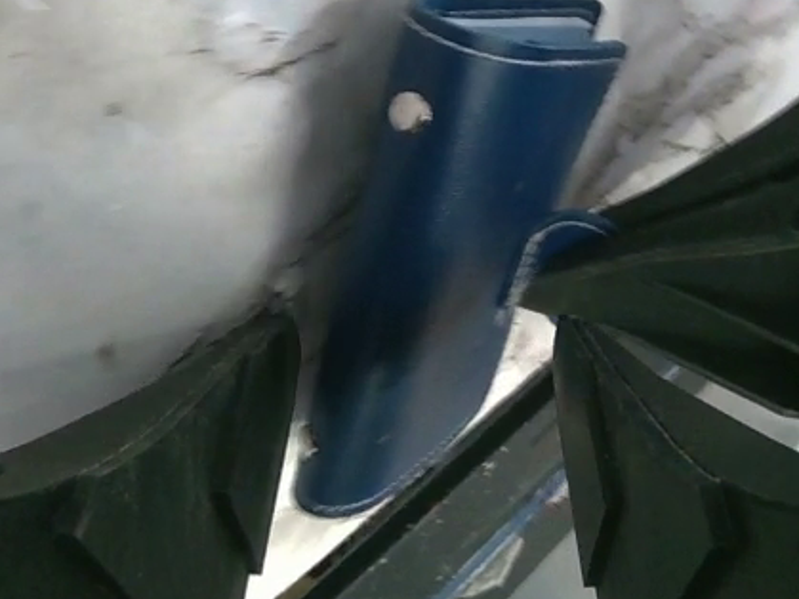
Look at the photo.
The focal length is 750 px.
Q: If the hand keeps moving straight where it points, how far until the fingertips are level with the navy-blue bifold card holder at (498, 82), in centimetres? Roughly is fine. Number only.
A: 2
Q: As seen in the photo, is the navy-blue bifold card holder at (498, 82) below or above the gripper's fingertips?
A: above
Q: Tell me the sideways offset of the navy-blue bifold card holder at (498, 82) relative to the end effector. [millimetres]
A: right by 14
